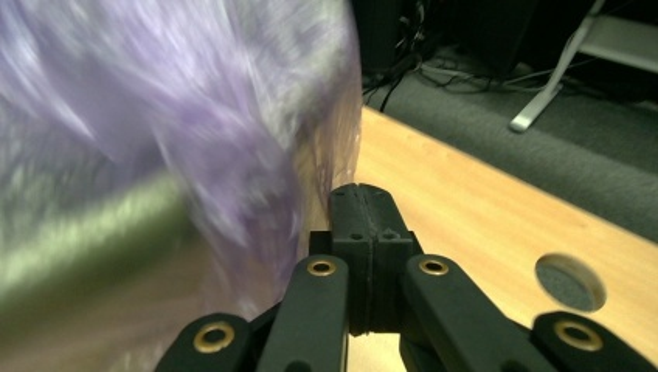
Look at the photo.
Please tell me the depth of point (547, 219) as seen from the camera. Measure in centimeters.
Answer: Depth: 30.1 cm.
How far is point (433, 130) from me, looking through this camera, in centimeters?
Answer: The camera is 143.7 cm from point (433, 130).
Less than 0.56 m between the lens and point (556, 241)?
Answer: yes
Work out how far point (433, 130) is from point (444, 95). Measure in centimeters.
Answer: Best guess: 30.3 cm.
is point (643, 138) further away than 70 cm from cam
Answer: yes
